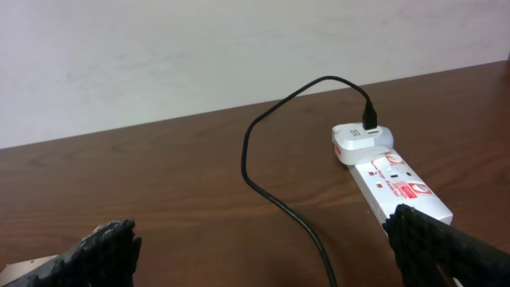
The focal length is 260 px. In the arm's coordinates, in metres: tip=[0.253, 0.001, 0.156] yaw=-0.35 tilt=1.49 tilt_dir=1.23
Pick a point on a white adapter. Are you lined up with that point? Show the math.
White adapter: pixel (362, 144)
Spot straight below the gripper: below the image
Offset right in the image ≈ 0.121 m
Offset up in the image ≈ 0.218 m
Image right, in the arm's axes = (cos(yaw), sin(yaw)) = (cos(-0.35), sin(-0.35)) = (0.939, -0.343)
Image up, in the arm's axes = (-sin(yaw), cos(yaw)) = (0.343, 0.939)
Move = offset right × image right + offset up × image up = 0.121 × (0.939, -0.343) + 0.218 × (0.343, 0.939) = (0.188, 0.163) m
New position = tip + move = (0.253, 0.001) + (0.188, 0.163) = (0.441, 0.164) m
Length of the move = √(0.188² + 0.163²) = 0.249 m
Lined up (within 0.02 m)? 0.249 ≥ 0.02, so no
